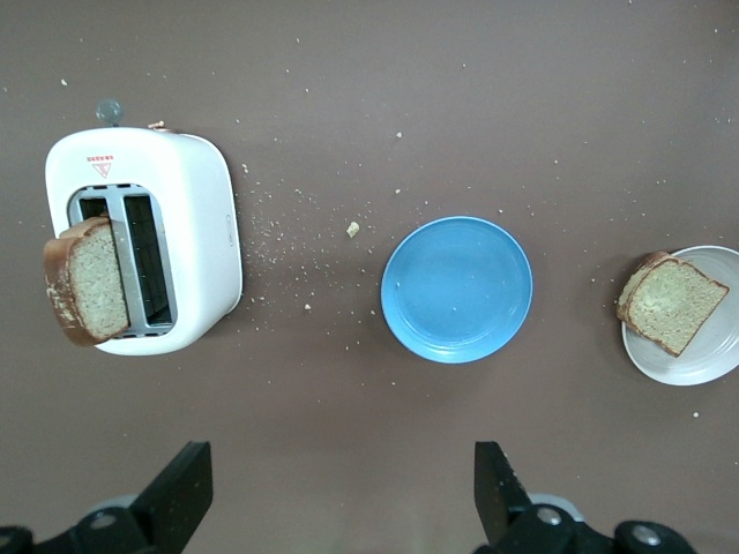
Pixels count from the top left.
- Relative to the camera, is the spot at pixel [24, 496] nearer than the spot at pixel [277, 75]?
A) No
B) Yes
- A)
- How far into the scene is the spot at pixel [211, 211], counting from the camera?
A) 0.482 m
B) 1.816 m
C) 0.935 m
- A)
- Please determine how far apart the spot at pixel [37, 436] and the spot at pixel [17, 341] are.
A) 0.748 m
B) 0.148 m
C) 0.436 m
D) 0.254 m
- B)
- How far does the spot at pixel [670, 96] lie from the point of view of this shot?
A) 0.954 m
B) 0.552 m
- B)
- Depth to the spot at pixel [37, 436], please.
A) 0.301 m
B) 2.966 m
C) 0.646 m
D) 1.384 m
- C)
